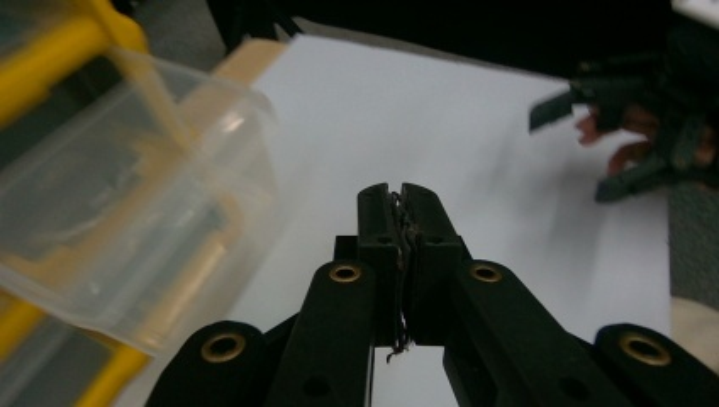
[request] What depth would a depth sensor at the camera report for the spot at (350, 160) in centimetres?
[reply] 40.7 centimetres
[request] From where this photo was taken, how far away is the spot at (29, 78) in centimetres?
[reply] 17.0 centimetres
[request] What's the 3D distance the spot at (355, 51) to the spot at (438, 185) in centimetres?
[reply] 26.5 centimetres
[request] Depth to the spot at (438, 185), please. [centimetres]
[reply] 37.9 centimetres
